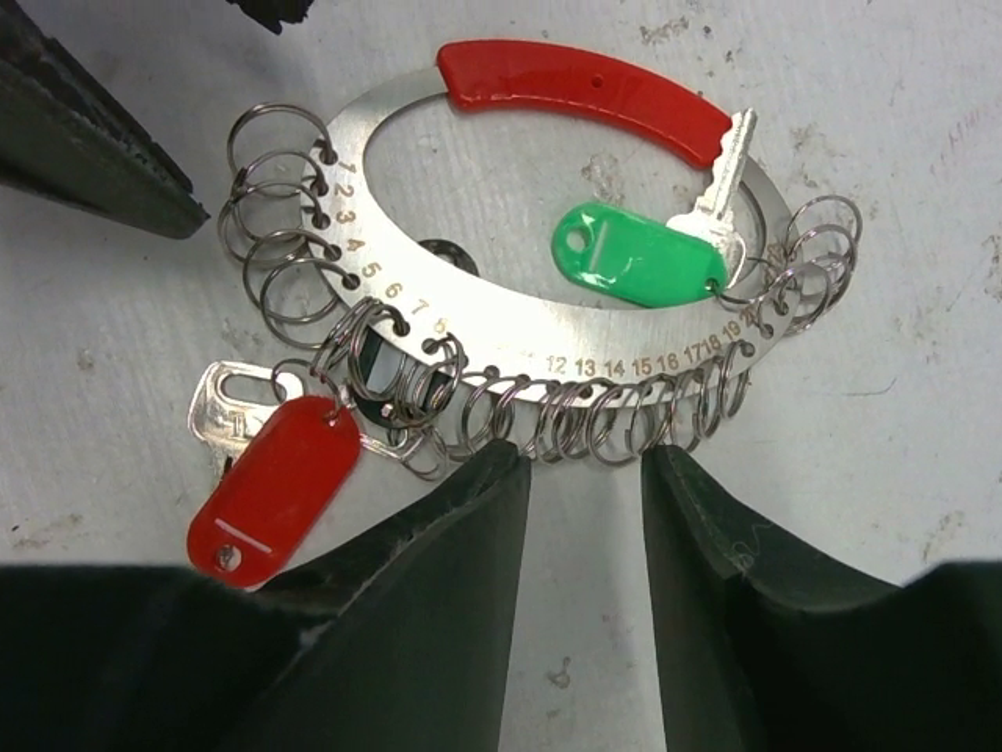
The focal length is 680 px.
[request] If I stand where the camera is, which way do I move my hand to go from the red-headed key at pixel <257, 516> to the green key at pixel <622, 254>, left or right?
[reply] right
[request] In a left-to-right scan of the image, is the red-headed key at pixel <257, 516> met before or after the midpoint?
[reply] before
